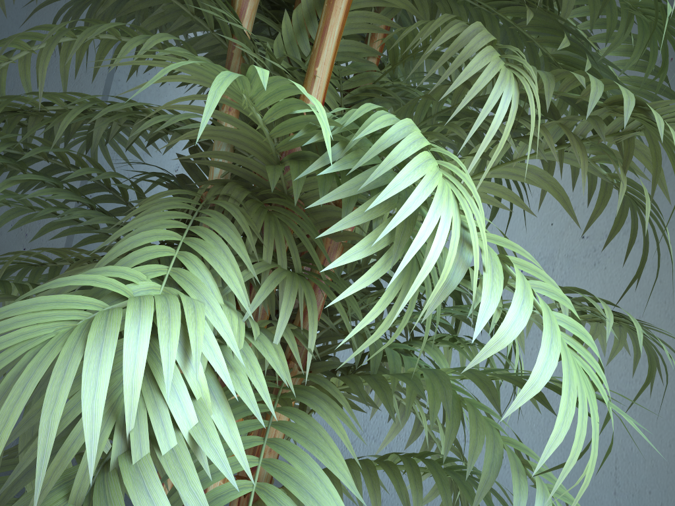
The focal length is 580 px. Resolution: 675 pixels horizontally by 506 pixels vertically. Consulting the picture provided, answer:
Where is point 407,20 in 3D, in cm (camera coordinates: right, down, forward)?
(12, -41, 102)

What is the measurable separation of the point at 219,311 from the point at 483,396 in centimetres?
131

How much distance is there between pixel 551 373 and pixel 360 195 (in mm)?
228

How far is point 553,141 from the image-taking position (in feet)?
1.75

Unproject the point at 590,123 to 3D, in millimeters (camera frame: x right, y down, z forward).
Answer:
(219, -112, 505)

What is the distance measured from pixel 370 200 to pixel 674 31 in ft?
1.33

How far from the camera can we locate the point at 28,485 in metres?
0.34

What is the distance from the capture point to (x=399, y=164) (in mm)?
532

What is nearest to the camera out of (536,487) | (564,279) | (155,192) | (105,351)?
(105,351)

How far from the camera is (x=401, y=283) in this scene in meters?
0.42

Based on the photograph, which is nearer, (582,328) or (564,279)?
(582,328)

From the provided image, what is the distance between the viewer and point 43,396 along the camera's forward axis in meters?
0.31

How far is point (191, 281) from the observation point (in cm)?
39

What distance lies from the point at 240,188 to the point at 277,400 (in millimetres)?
196

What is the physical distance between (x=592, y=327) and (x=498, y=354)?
920 millimetres

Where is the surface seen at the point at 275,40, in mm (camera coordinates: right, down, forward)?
(-64, -221, 607)

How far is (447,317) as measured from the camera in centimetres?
161

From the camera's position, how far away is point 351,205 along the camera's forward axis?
43 centimetres

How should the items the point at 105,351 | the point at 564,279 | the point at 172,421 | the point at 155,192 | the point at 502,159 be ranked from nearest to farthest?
the point at 105,351
the point at 172,421
the point at 502,159
the point at 564,279
the point at 155,192

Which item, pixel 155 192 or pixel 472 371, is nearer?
pixel 472 371

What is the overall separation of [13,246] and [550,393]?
203 cm

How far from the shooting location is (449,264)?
0.38 metres

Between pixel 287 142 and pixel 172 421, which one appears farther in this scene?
pixel 287 142
